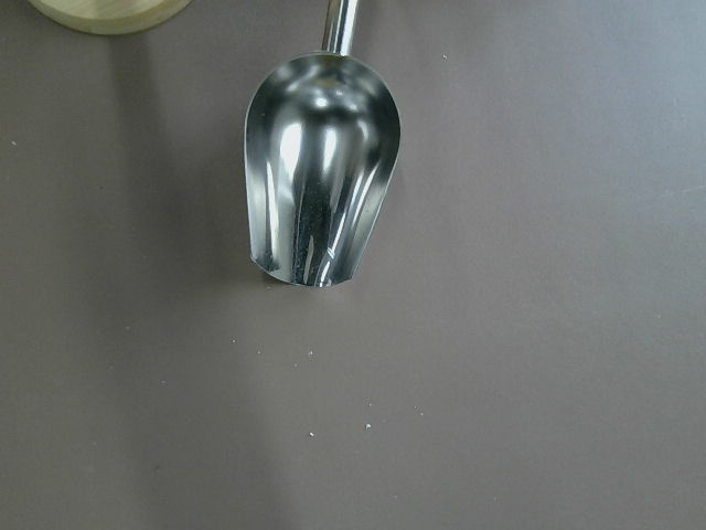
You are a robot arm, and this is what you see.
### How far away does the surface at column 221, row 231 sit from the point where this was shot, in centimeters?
It's 35.2cm away.

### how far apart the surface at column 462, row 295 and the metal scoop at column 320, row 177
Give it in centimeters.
The distance is about 12.9cm.

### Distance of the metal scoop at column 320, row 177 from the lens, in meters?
Close to 0.329m.

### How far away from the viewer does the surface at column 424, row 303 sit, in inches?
It's about 14.1in away.

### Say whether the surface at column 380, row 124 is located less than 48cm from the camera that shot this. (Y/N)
Y

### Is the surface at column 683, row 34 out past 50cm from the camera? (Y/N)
N

